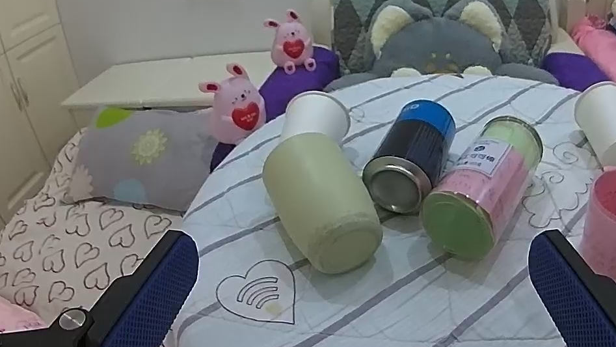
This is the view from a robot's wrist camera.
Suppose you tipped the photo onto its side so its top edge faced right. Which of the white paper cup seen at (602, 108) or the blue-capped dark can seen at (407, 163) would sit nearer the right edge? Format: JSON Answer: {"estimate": "the white paper cup"}
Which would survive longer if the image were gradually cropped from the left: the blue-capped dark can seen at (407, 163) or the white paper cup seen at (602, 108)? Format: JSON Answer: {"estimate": "the white paper cup"}
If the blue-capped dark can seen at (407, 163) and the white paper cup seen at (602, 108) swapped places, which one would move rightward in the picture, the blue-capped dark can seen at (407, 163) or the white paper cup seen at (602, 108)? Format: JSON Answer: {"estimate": "the blue-capped dark can"}
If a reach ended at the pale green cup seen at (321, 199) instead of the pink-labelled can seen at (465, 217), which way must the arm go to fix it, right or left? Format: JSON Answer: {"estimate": "right"}
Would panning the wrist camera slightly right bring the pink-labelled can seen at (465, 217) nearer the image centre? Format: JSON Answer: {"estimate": "yes"}
